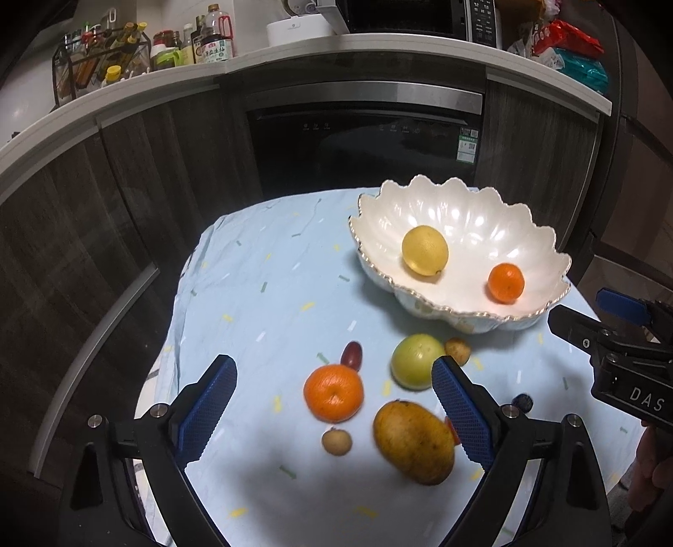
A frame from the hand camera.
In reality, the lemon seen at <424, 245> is 6 cm wide.
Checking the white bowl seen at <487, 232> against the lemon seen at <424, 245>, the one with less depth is the lemon.
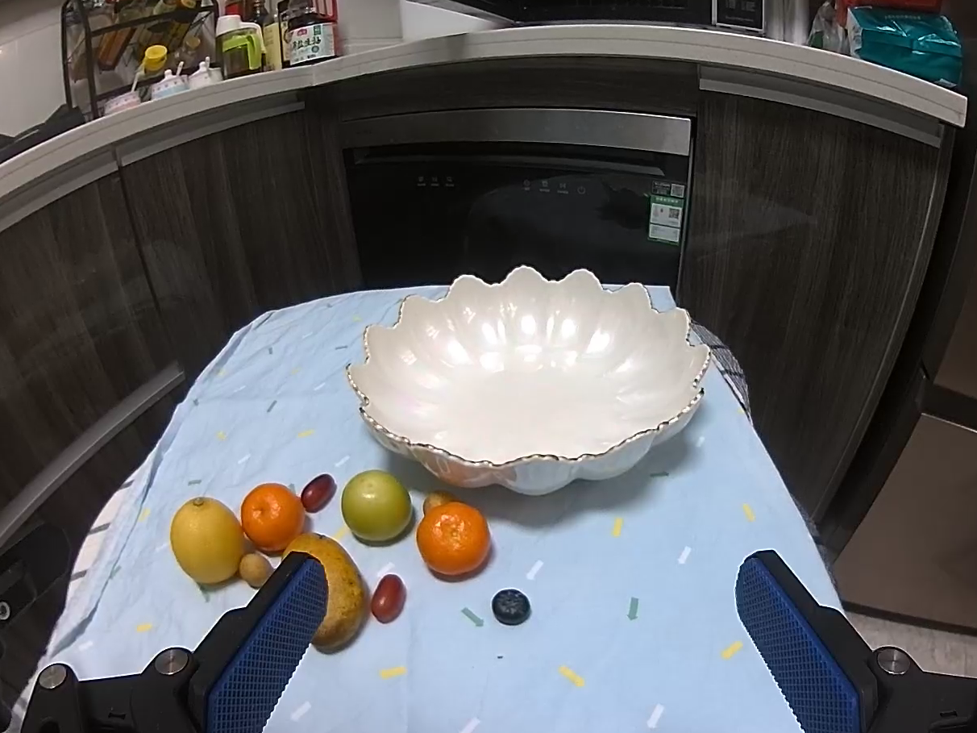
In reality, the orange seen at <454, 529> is 4 cm wide.
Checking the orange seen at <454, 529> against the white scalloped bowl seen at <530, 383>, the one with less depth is the orange.
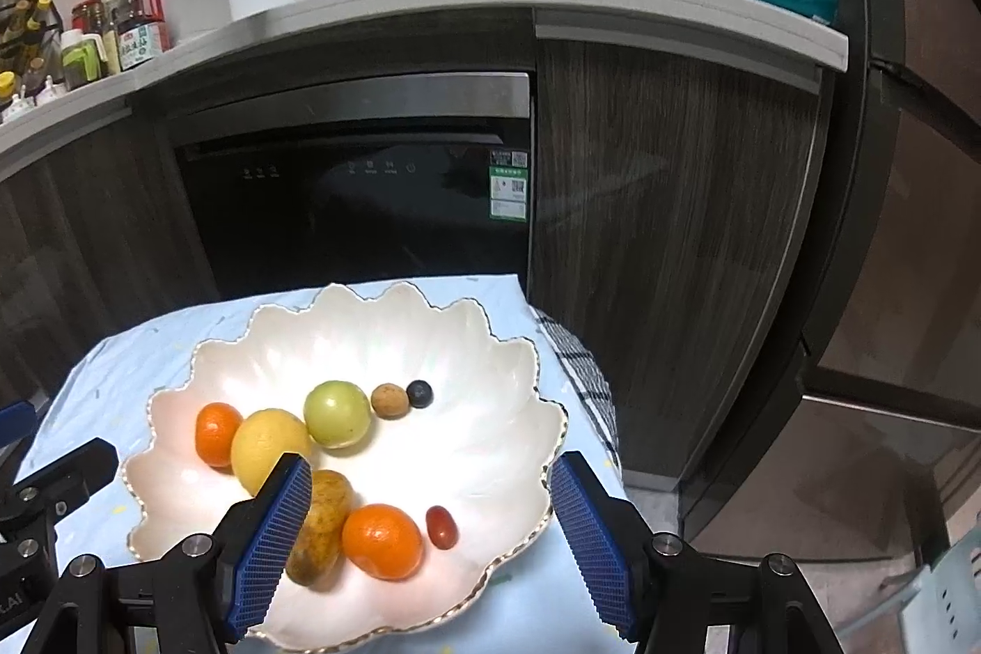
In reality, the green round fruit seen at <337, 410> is 5 cm wide.
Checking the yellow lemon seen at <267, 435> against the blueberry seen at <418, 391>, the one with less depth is the yellow lemon.
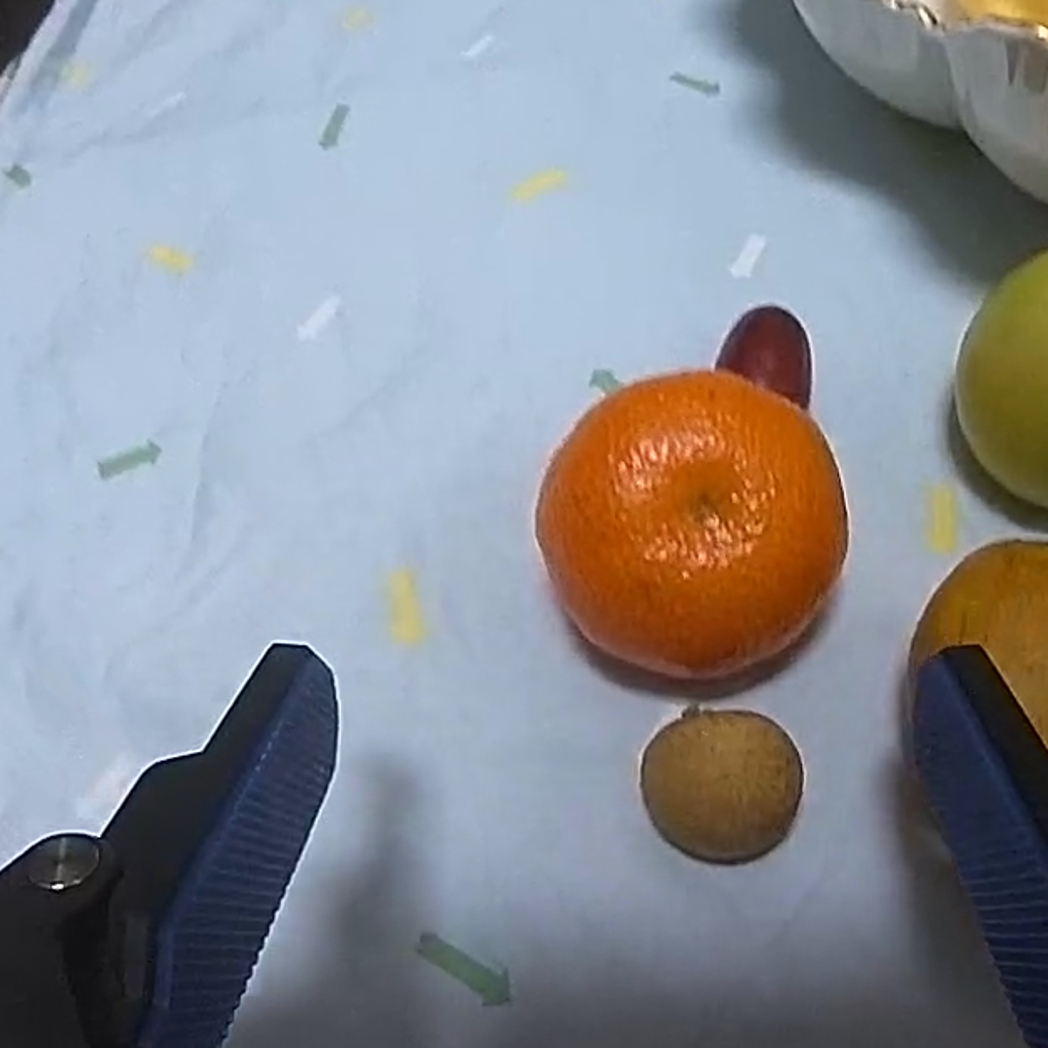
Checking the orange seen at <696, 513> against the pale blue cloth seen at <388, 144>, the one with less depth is the orange.
